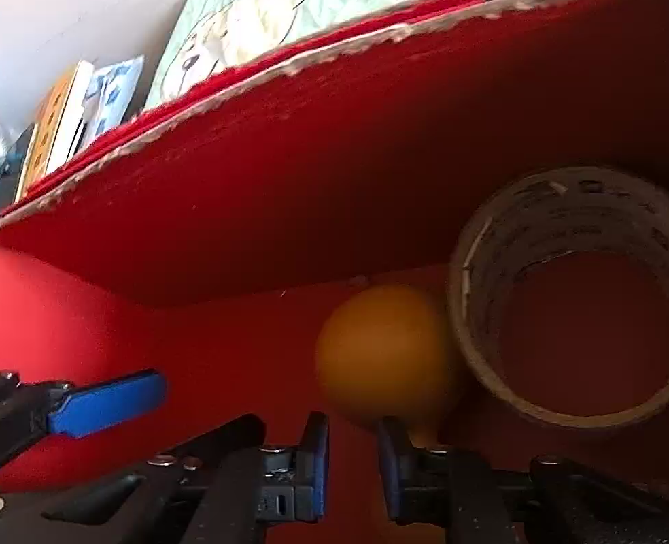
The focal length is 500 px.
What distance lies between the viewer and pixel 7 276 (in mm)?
218

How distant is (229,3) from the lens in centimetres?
43.4

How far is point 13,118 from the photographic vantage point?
0.69 metres

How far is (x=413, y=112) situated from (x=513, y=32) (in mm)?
38

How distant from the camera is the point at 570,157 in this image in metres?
0.14

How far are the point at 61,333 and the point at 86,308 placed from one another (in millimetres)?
23

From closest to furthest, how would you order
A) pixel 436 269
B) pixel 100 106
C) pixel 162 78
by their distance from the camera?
pixel 436 269 < pixel 162 78 < pixel 100 106

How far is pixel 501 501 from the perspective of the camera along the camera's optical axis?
0.07m

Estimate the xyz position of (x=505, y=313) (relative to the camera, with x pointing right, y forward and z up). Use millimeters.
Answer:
(70, 199, -17)

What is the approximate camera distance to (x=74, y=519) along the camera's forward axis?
6.7cm

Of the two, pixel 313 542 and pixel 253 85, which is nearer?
pixel 253 85

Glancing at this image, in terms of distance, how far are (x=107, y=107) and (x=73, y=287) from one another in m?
0.33

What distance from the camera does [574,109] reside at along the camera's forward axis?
0.12 m

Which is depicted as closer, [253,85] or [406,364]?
[253,85]

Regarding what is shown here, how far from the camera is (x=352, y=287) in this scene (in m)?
0.24

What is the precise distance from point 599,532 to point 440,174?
123mm

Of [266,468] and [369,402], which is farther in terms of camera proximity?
[369,402]

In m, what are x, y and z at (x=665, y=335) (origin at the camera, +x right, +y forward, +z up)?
(0.127, 0.164, -0.023)

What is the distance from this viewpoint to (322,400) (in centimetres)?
22.9

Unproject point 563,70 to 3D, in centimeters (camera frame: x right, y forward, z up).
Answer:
(5.7, 11.1, 5.1)

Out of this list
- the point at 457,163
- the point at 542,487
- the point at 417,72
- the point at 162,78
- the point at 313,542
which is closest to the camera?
the point at 542,487

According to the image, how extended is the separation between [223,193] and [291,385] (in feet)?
0.35

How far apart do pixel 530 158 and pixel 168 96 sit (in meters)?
0.36
